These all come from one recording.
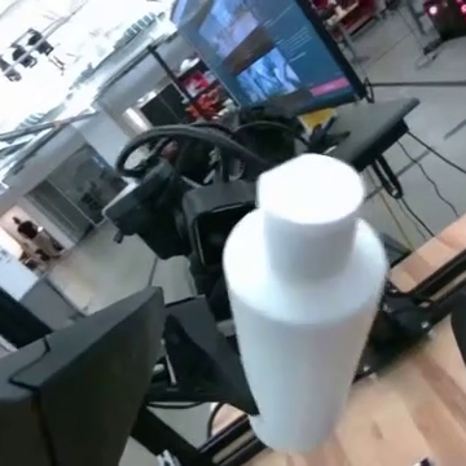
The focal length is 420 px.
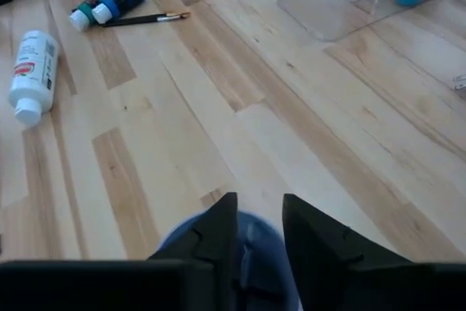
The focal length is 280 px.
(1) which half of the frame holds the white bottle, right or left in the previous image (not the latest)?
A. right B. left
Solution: A
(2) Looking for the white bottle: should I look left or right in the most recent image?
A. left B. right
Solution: A
